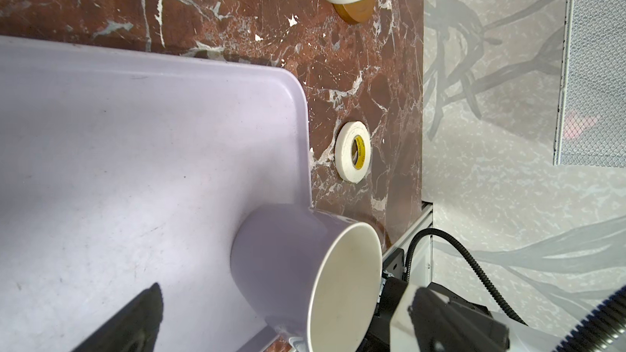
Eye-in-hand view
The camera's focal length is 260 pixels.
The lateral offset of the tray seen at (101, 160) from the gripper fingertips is 99 mm to the left.
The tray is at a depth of 141 mm.
